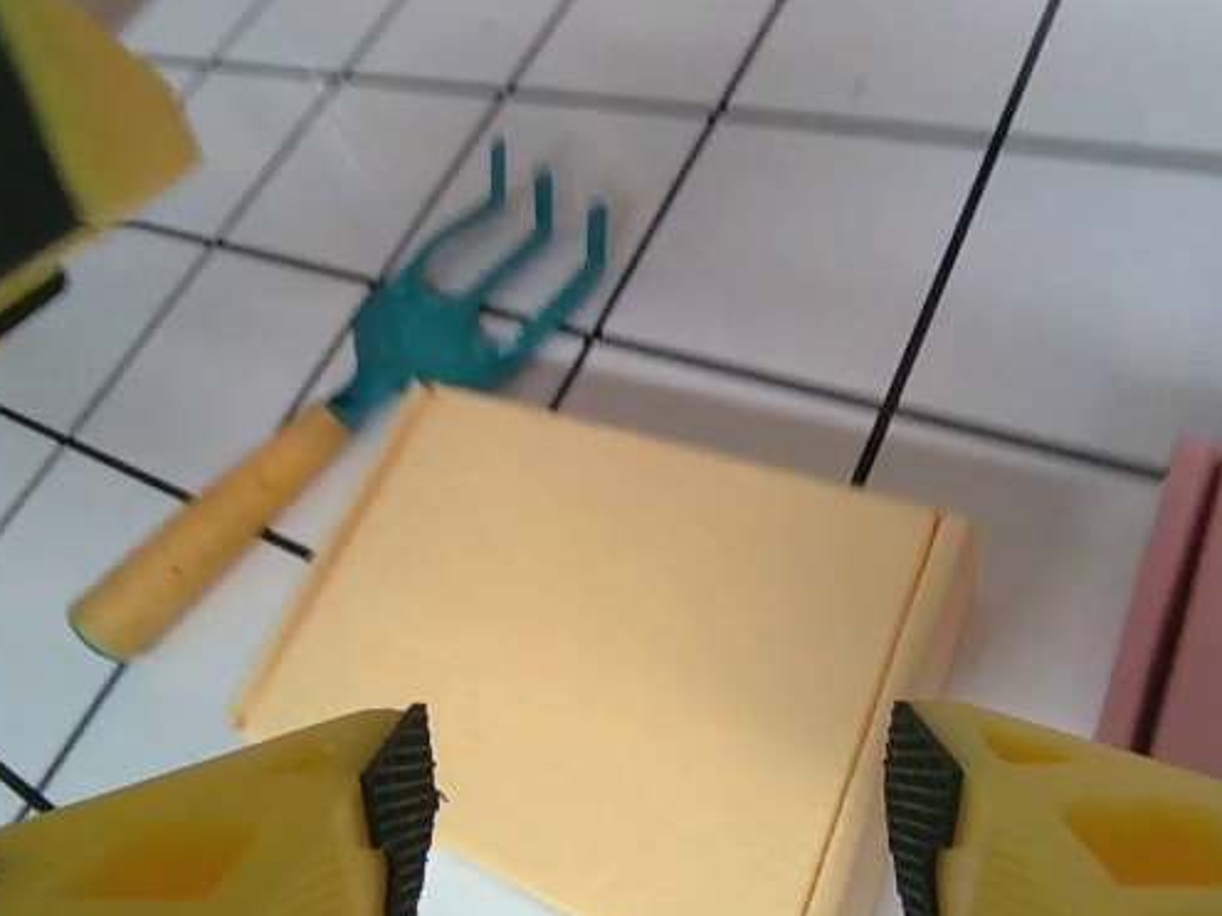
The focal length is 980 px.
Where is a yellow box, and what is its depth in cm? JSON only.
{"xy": [655, 640], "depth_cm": 21.2}
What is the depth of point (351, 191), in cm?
40.2
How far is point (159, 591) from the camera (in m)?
0.30
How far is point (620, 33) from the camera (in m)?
0.40
